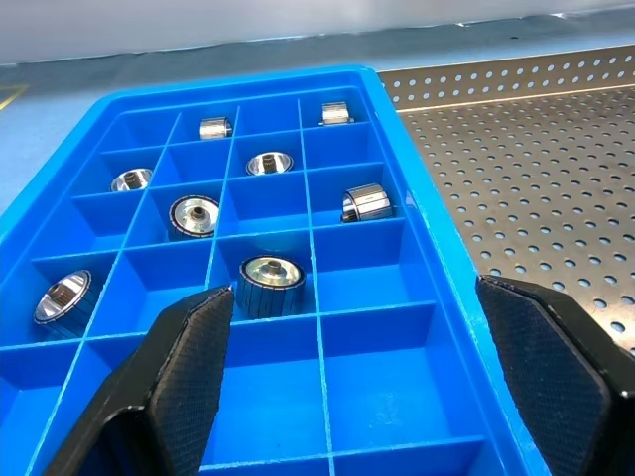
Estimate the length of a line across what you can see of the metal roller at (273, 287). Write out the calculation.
True size ≈ 3.4 cm
Endpoints: (237, 287), (303, 287)
Size in the image = 303 - 237 = 66 px
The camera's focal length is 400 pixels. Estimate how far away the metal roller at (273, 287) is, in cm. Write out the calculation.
Depth = focal length × true size / size in the image = 400 × 3.4 / 66 = 20.6 cm
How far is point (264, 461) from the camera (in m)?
0.134
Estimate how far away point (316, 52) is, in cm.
58.5
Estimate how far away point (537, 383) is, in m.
0.077
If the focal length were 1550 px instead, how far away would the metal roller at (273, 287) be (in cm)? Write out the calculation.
Depth = focal length × true size / size in the image = 1550 × 3.4 / 66 = 79.8 cm
